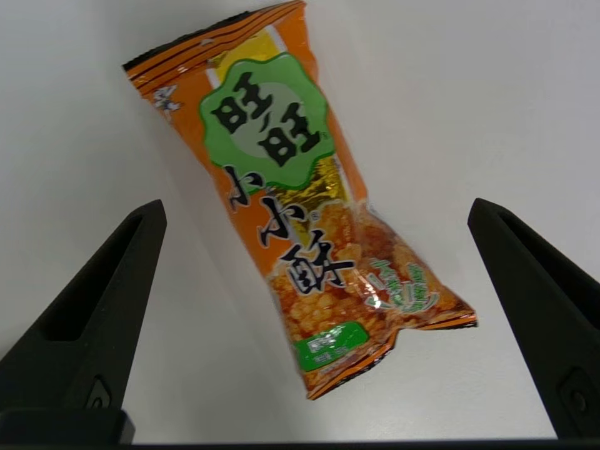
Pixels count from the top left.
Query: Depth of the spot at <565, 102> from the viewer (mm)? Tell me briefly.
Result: Looks like 258 mm.
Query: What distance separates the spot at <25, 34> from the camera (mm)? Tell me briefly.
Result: Estimated at 254 mm.
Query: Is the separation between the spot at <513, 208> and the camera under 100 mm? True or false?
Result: False
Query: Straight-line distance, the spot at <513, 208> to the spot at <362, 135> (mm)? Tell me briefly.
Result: Around 104 mm, point to point.
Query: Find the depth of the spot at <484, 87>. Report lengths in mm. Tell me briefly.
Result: Maybe 258 mm.
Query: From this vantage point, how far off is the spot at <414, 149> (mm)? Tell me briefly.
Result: 253 mm.
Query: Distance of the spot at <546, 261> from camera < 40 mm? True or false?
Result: False
